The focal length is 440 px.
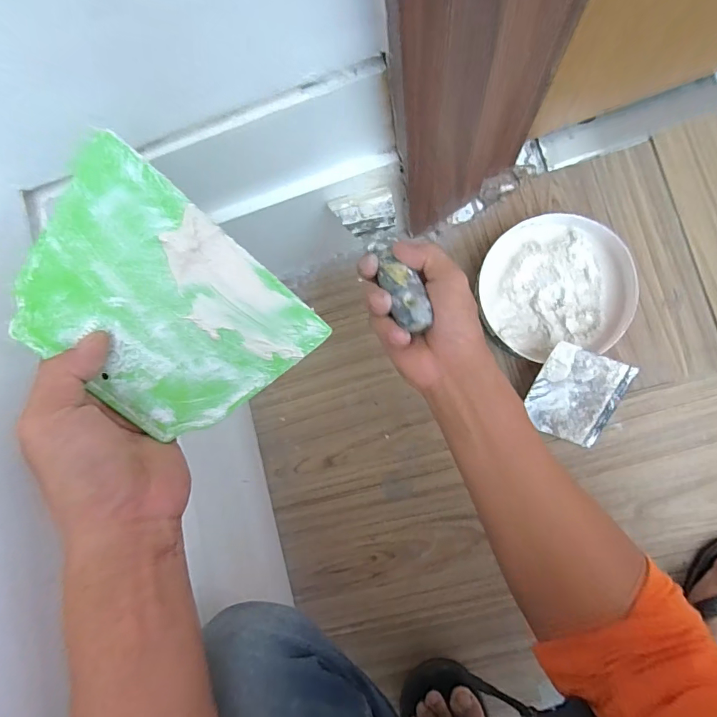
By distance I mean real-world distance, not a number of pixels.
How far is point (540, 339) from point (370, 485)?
28.3 centimetres

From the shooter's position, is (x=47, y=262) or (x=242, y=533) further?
(x=242, y=533)

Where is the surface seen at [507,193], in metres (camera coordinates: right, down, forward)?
(0.193, -0.213, 0.565)

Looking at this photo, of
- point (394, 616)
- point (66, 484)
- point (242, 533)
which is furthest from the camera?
point (394, 616)

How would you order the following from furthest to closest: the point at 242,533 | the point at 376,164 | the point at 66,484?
1. the point at 242,533
2. the point at 376,164
3. the point at 66,484

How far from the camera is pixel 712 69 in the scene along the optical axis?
0.530m

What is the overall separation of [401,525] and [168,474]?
375 mm

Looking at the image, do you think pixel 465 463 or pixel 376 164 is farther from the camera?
pixel 376 164

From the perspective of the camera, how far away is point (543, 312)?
539 millimetres

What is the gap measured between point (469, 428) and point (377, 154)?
267 mm

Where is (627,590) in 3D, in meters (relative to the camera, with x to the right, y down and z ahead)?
(0.167, 0.144, 0.271)

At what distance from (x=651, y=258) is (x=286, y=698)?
58.3 centimetres

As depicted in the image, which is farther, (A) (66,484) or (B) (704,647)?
(B) (704,647)

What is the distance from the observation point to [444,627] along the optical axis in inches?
21.25

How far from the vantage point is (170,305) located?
0.268 metres

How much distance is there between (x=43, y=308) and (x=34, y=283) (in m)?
0.015

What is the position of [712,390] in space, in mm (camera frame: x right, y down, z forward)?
(418, 37, 515)

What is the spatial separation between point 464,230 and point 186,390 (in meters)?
0.430

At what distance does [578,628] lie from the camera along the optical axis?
27.5 cm

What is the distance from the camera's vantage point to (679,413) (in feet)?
1.710

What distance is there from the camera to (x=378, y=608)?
0.557 metres

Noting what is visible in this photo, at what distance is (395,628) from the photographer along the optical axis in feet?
1.806

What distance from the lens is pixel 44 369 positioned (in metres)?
0.232
